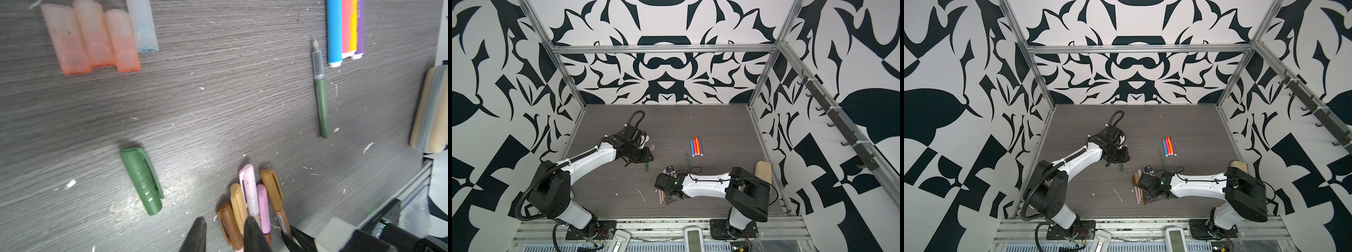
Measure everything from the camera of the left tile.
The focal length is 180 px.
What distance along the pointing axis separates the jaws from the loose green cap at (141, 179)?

4.7 centimeters.

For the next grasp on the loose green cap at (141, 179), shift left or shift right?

Left.

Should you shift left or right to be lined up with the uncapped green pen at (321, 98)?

Right.

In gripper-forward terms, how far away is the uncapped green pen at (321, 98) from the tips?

16.0 centimeters.

